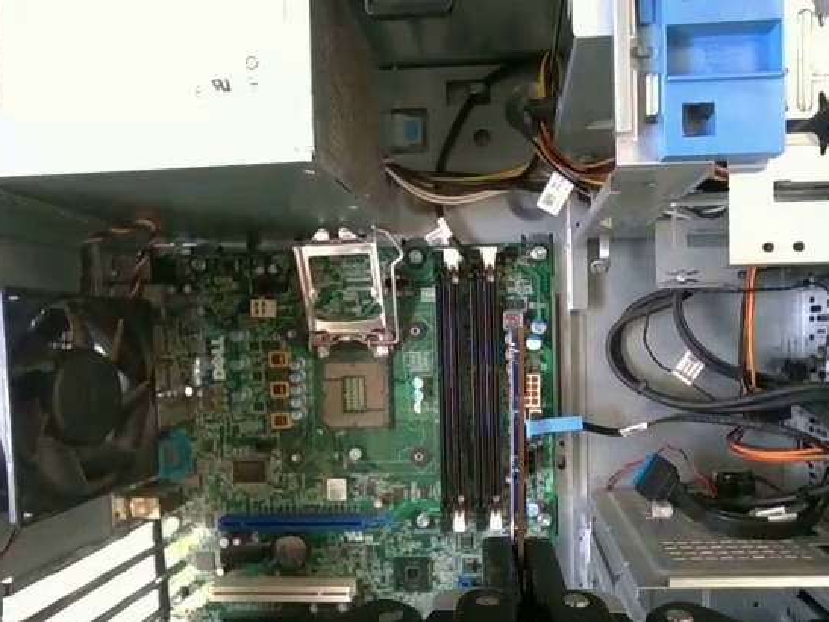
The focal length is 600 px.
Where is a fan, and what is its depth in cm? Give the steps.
Position in the image: (79, 393)
Endpoints: (67, 297), (80, 503)
Span in the image = √((80 - 67)² + (503 - 297)²) = 206 px
True span ≈ 9.0 cm
Distance = focal length × true span / span in the image = 600 × 9.0 / 206 = 26.2 cm
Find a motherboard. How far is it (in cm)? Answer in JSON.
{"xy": [343, 463], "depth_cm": 36.2}
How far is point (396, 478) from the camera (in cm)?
36.1
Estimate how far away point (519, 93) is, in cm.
35.4
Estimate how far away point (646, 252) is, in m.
0.359
